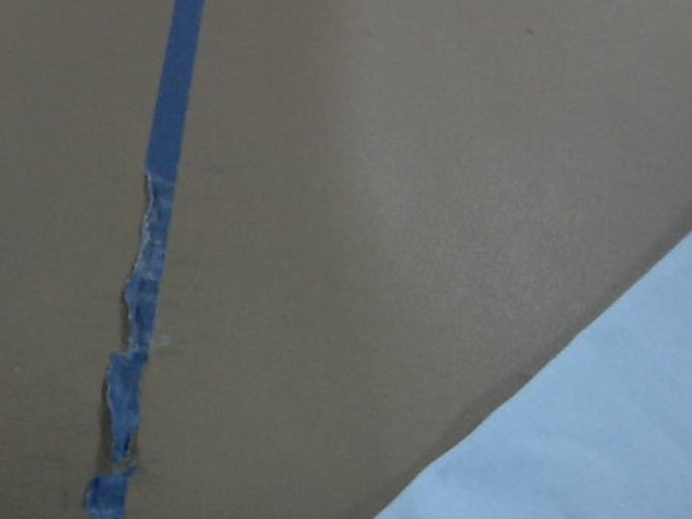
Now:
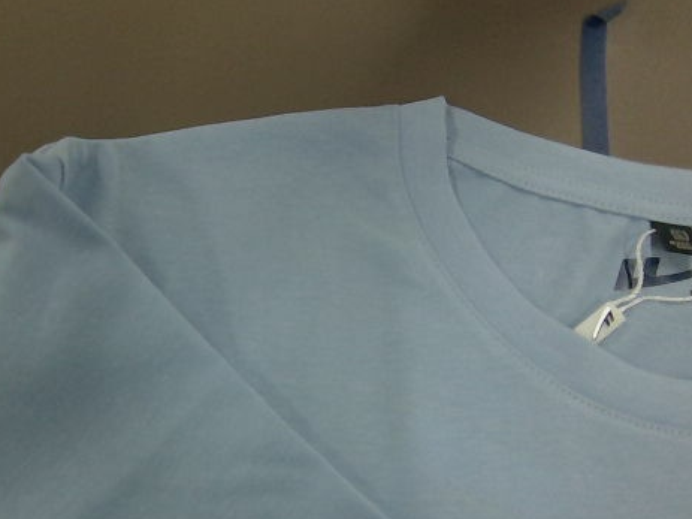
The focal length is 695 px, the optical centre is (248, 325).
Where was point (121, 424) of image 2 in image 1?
out of view
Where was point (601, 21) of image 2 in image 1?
out of view
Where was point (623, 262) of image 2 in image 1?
out of view
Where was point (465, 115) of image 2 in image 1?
out of view
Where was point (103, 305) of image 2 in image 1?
out of view
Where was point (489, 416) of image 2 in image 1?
out of view
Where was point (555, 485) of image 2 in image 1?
out of view
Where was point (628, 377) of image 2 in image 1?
out of view
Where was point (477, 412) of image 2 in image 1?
out of view
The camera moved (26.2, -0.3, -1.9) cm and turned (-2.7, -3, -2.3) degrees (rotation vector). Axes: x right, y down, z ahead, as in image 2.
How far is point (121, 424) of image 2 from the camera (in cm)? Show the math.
Same point in image 1: out of view, so can't triangulate
Estimated depth ≈ 20.5 cm
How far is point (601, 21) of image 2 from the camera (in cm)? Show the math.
Same point in image 1: out of view, so can't triangulate
Estimated depth ≈ 27.6 cm
